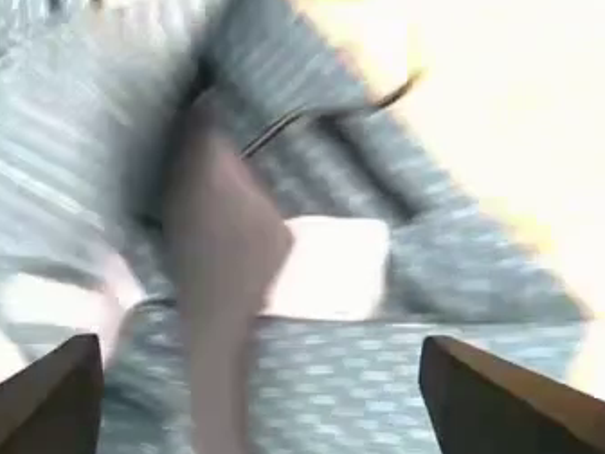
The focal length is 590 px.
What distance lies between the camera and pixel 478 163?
228 mm

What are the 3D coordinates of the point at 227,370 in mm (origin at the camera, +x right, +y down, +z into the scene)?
(-27, 51, 203)

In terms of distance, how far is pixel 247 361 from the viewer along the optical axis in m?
0.21

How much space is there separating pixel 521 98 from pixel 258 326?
13.1cm

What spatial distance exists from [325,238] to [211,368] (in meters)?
0.06

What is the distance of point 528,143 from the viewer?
0.23 meters

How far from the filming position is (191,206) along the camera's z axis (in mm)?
218

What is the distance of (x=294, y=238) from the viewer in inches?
8.48

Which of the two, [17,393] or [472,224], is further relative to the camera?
[472,224]

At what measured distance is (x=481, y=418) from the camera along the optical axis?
0.295 feet

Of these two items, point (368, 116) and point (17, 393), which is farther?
point (368, 116)

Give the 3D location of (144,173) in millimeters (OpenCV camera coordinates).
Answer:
(-60, -20, 215)

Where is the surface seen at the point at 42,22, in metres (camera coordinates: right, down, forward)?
(-0.107, -0.084, 0.229)

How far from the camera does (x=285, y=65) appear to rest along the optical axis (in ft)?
0.75

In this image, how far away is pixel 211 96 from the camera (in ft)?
0.76

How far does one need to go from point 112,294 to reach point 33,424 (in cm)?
14.5

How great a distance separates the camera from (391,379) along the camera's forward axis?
8.08 inches

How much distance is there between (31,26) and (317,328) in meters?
0.17

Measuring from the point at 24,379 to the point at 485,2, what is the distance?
0.744 feet

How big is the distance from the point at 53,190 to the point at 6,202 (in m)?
0.02
